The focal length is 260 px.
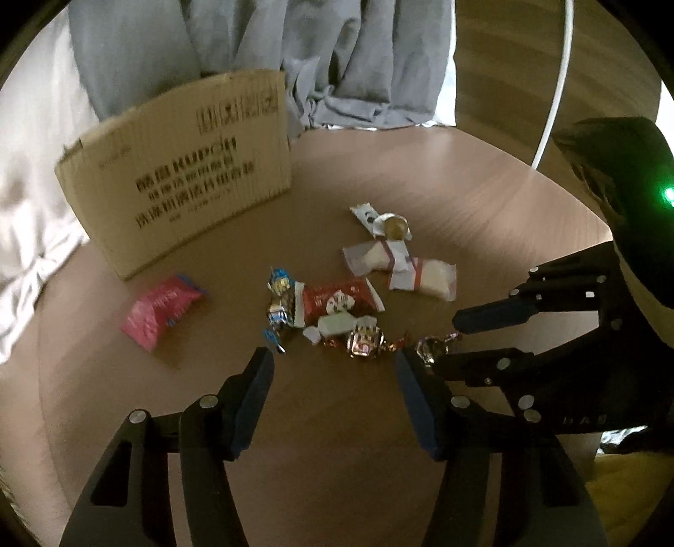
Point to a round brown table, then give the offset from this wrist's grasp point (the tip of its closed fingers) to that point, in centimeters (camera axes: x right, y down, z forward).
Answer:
(337, 442), offset (0.2, 6.4, 1.2)

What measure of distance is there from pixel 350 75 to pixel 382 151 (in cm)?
18.9

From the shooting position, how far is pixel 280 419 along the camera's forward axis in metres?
0.150

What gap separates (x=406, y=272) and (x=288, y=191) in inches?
7.10

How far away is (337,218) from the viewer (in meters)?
0.270

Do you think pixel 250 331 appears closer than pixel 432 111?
Yes

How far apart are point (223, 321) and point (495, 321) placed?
0.646 feet

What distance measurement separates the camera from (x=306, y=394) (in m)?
0.162

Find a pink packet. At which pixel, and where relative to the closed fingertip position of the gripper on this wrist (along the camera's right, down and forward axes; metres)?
(162, 312), offset (-0.133, -0.014, 0.039)

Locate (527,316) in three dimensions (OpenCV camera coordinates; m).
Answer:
(0.116, 0.019, 0.126)

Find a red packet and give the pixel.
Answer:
(337, 299)

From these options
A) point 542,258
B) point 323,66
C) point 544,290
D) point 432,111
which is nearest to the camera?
point 544,290

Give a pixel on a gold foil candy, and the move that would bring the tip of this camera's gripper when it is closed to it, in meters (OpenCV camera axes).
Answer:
(365, 341), offset (0.020, 0.003, 0.039)

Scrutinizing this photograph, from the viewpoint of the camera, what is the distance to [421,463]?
133 mm

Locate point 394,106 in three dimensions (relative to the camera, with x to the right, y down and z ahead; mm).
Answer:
(130, -395, 471)

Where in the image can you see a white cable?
[560, 86]

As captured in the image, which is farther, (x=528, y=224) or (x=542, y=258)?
(x=528, y=224)

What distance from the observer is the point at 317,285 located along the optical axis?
0.708ft

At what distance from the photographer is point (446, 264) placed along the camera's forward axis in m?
0.223

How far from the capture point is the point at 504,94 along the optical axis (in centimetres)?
38.2

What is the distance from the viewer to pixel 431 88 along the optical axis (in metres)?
0.425

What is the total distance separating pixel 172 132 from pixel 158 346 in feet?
0.589
